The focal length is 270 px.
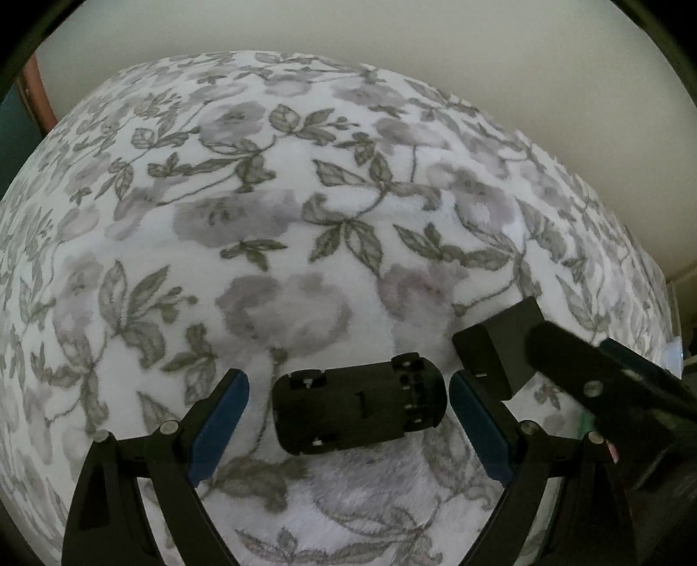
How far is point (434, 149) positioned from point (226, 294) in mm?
192

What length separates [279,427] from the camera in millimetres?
92

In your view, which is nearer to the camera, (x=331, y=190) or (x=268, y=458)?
(x=268, y=458)

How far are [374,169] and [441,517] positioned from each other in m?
0.225

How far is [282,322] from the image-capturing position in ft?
0.424

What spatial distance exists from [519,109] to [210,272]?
15.99 inches

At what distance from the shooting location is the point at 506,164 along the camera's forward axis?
0.205 metres

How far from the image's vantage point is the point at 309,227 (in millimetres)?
148

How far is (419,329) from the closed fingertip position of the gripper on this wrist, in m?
0.043

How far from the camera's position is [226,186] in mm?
153

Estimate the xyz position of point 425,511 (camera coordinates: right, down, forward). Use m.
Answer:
(0.042, 0.114, 0.105)

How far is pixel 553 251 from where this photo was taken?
0.173 m

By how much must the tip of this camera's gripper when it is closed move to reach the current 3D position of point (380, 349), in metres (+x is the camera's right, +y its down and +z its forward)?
(0.017, -0.009, 0.001)

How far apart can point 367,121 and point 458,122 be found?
106 mm

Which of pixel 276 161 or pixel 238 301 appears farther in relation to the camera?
pixel 276 161

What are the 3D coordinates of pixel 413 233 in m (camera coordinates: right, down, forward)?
(0.041, -0.040, 0.158)

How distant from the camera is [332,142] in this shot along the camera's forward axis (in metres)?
0.177

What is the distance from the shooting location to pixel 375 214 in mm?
154

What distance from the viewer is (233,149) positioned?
0.165m

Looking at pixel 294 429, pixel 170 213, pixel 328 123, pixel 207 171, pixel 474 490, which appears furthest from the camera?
pixel 328 123

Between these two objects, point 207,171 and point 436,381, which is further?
point 207,171

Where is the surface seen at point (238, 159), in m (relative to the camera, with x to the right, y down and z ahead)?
(-0.078, -0.100, 0.162)

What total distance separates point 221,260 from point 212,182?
65 mm

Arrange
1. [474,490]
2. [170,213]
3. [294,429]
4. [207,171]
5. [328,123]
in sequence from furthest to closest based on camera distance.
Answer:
[328,123] → [207,171] → [170,213] → [474,490] → [294,429]

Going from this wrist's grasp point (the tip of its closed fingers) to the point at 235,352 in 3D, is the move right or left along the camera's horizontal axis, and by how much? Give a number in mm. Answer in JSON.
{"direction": "left", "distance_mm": 54}

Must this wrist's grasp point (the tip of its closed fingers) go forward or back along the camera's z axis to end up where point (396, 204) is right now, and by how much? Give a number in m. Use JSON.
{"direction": "forward", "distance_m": 0.022}

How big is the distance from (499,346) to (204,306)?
14.8cm
